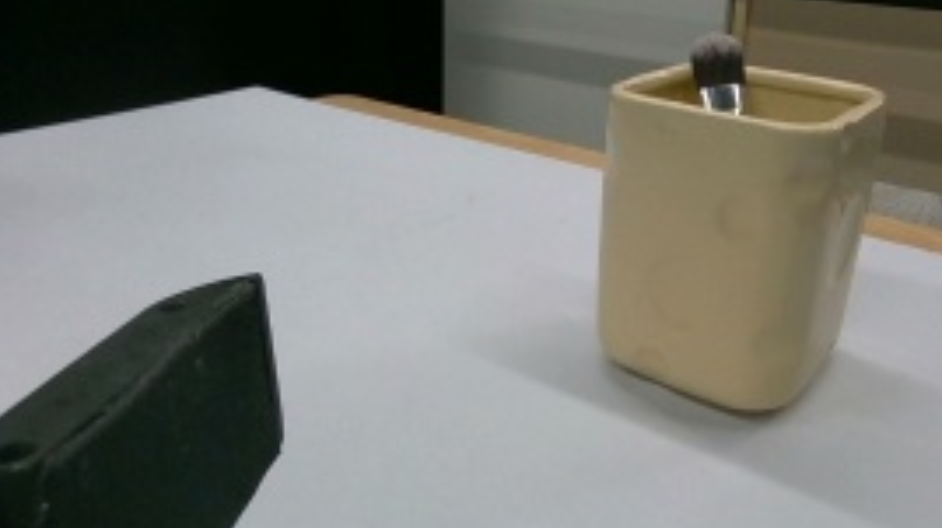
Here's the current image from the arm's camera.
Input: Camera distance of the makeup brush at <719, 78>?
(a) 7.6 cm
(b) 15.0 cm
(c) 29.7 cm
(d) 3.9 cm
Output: (c) 29.7 cm
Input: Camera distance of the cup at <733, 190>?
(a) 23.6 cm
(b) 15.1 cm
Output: (a) 23.6 cm
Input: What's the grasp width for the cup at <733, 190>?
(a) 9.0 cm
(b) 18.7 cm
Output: (a) 9.0 cm
